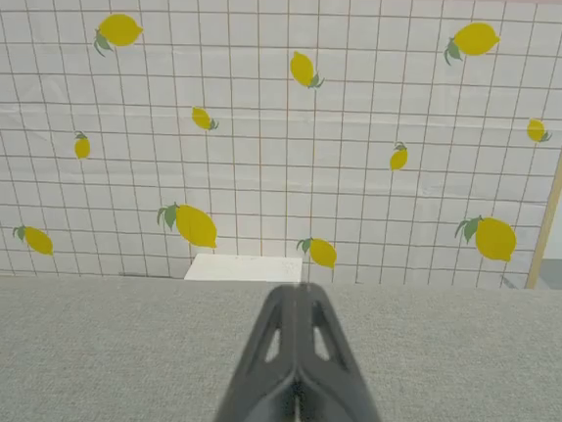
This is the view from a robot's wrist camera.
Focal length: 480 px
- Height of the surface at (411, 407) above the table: 0.0 cm
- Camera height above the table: 21.5 cm
